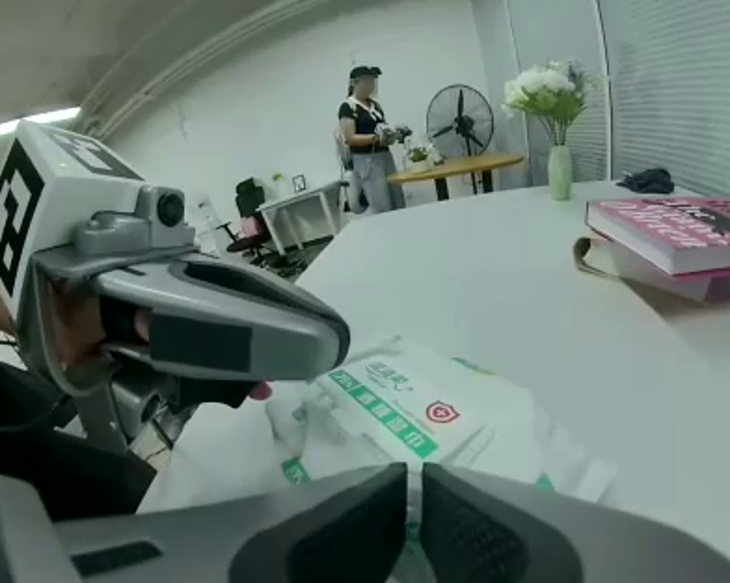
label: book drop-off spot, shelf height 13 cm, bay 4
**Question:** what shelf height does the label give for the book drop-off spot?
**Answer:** 13 cm

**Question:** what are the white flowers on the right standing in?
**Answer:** a pale green vase

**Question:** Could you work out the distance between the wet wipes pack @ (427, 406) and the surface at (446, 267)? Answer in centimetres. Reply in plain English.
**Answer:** My estimate is 29.5 centimetres.

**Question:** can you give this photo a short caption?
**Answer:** grippers over a cluttered white table in an office

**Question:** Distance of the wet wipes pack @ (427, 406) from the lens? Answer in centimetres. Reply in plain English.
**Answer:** The camera is 13.5 centimetres from the wet wipes pack @ (427, 406).

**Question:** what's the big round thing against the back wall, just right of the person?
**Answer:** it's a large black fan.

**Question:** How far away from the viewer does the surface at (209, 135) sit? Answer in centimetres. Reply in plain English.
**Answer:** The depth is 353.2 centimetres.

